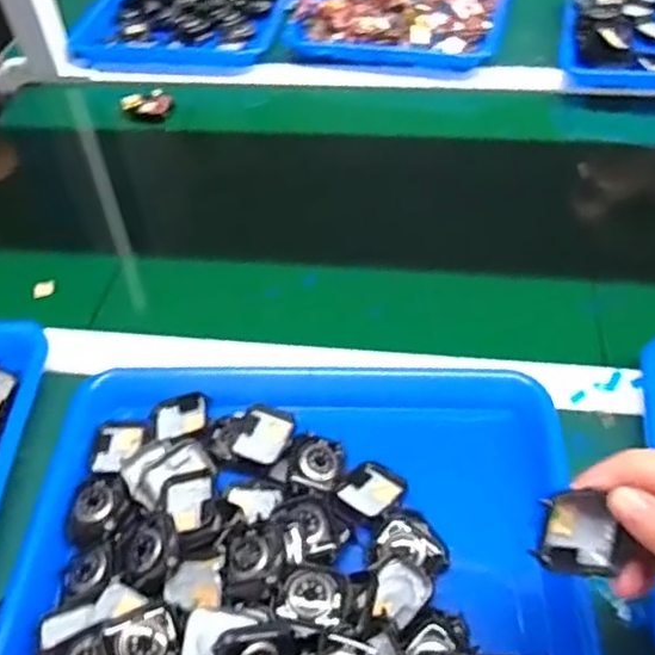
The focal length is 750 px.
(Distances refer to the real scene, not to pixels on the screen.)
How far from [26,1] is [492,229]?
2.844ft

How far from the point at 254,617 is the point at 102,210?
728mm

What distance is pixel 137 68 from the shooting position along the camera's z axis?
88.5 cm

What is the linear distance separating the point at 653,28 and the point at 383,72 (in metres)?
0.298

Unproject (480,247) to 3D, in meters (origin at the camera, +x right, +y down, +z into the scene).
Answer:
(0.286, -0.150, 1.415)

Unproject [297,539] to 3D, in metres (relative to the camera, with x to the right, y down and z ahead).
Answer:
(-0.018, 0.125, 0.444)

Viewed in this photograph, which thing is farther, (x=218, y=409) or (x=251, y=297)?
(x=251, y=297)

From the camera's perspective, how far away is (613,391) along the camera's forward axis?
1.771ft

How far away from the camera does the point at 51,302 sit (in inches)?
25.24

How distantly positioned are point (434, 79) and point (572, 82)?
5.73 inches

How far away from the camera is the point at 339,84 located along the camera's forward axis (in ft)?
2.812

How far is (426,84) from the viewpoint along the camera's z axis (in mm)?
831

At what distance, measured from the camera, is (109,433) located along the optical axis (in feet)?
1.733

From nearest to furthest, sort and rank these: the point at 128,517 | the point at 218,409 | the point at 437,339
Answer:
the point at 128,517
the point at 218,409
the point at 437,339

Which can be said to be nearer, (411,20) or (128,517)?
(128,517)

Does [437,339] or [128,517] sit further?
[437,339]

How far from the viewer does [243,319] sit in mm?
644

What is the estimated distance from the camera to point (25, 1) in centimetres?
81.8

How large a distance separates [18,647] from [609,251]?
1129 mm

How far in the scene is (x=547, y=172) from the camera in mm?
1271

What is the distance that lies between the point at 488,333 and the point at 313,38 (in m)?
0.447

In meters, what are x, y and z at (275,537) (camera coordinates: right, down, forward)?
(-0.030, 0.120, 0.431)

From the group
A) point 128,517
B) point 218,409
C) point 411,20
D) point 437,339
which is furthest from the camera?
point 411,20
